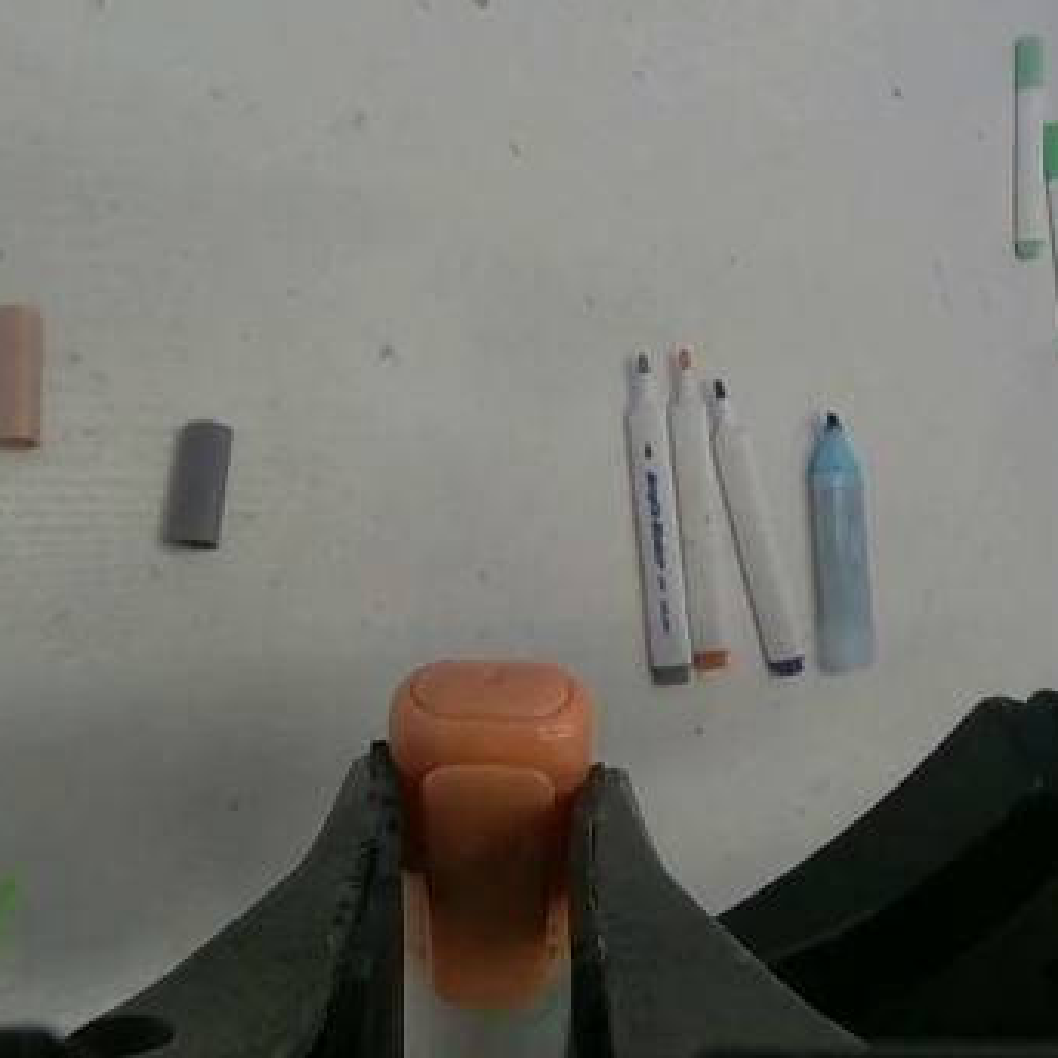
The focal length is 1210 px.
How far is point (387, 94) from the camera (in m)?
0.348
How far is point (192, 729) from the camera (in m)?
0.294
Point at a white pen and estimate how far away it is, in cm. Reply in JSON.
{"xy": [781, 633], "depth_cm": 44.4}
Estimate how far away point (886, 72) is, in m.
0.540
